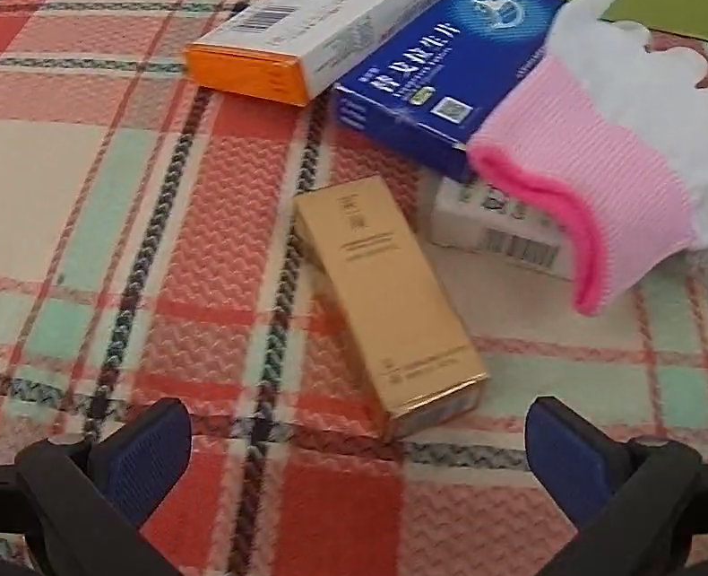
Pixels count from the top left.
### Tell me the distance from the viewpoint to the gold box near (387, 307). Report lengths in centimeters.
It's roughly 18.7 cm from the lens.

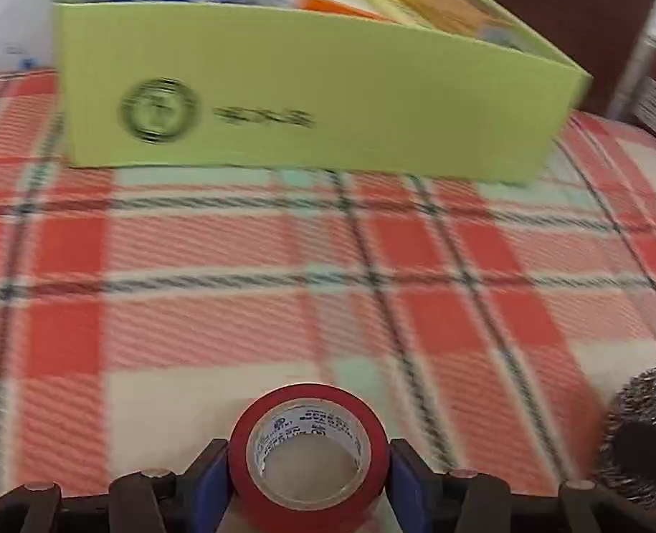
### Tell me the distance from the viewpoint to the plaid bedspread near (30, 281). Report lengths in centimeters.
It's roughly 19.0 cm from the lens.

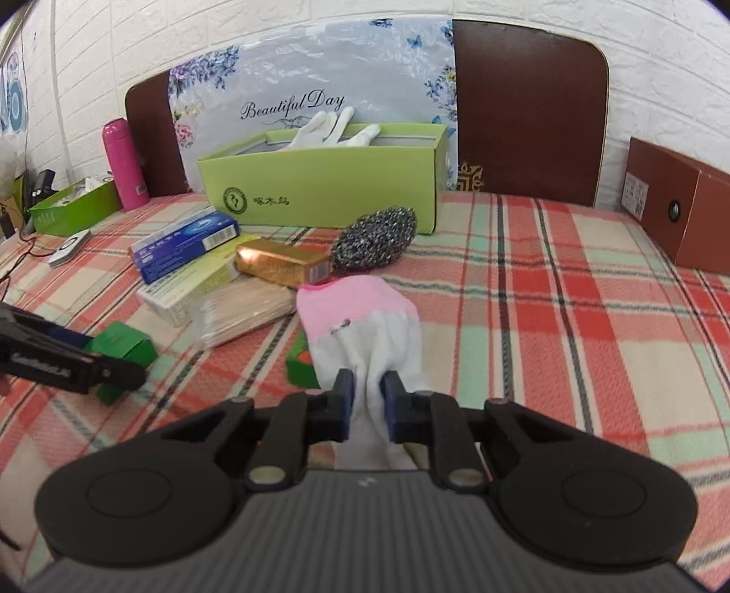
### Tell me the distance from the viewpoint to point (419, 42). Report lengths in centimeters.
It's roughly 34.2 cm from the lens.

